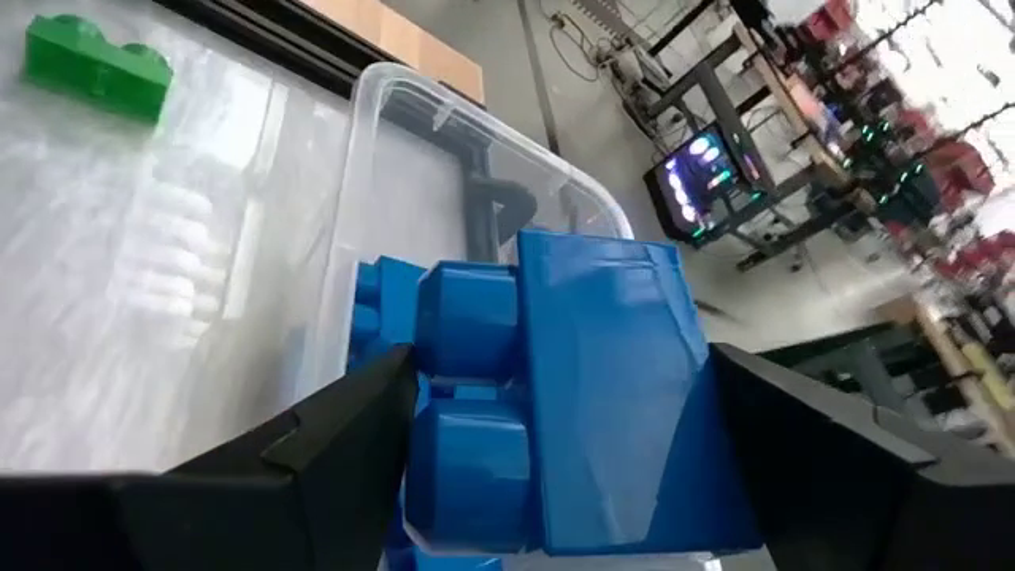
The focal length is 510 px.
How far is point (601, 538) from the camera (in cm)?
7.8
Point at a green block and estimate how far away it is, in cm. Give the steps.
Location: (118, 76)
Edge pixels: (84, 97), (104, 40)
Size in the image = sqrt((104 - 84)^2 + (97 - 40)^2) = 60 px
True size ≈ 3.5 cm
Distance = focal length * true size / size in the image = 510 * 3.5 / 60 = 29.8 cm
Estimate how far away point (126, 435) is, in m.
0.233
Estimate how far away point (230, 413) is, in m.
0.266
